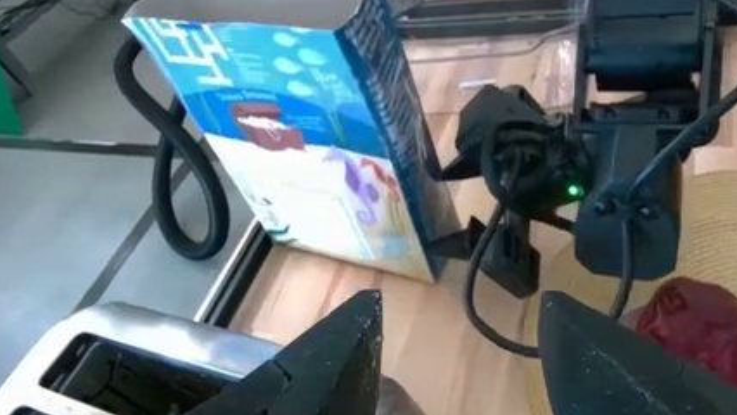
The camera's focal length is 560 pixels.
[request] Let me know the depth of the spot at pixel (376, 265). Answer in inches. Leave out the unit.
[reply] 21.5
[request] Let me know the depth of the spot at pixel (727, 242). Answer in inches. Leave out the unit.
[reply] 17.8
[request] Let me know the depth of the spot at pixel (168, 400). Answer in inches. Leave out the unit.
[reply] 15.2
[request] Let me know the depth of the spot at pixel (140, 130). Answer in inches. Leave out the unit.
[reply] 109.5
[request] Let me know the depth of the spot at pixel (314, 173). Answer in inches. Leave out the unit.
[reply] 18.5
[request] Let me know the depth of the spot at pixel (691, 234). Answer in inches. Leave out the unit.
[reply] 18.5
